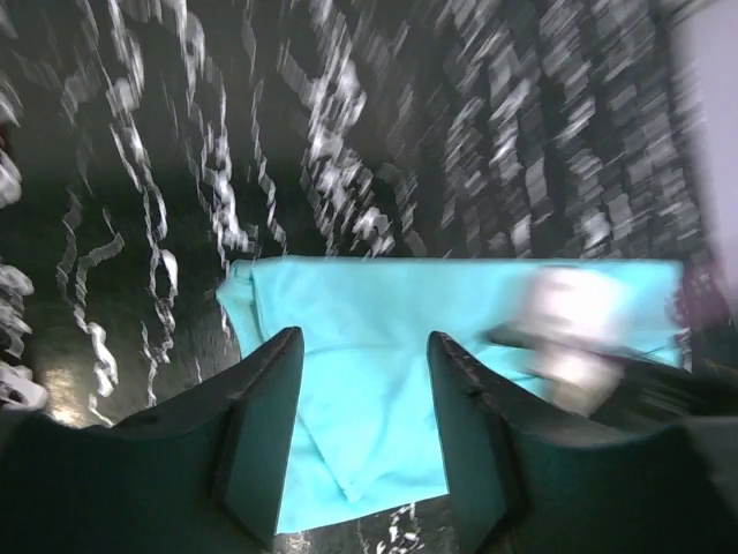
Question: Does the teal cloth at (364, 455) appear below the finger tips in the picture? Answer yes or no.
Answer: yes

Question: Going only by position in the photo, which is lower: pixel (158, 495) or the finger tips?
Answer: pixel (158, 495)

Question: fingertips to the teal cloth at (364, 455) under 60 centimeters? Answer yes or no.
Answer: yes

